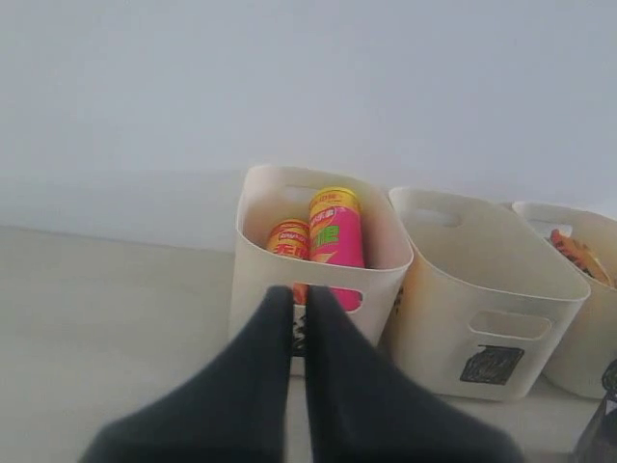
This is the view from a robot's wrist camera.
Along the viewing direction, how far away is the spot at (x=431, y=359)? That's 47.9 centimeters.
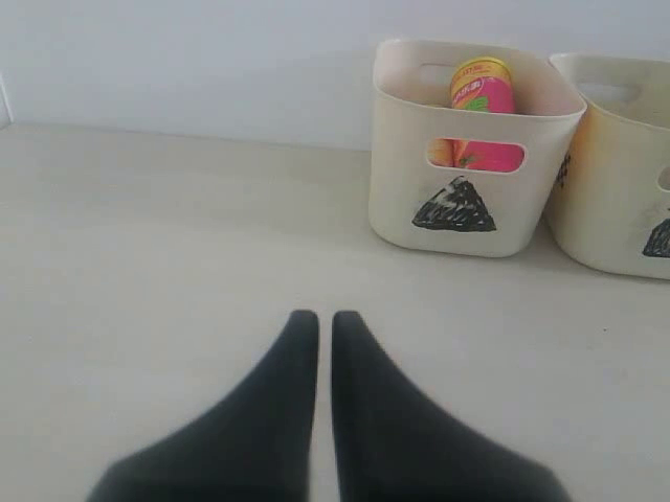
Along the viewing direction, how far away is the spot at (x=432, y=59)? That's 61.0 centimeters.
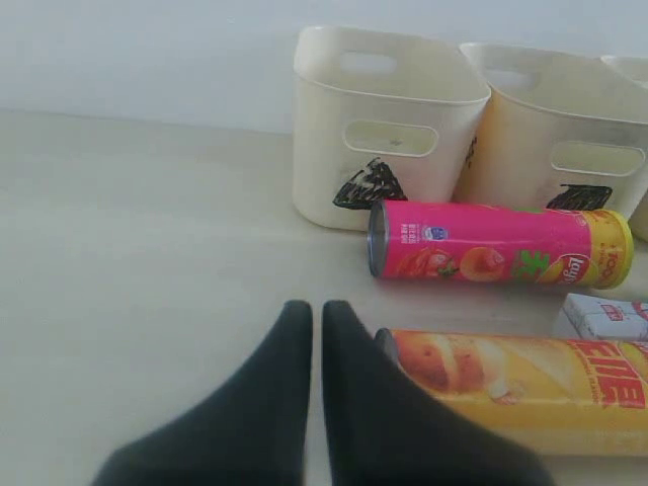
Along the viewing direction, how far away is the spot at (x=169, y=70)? That's 63.1 centimeters.
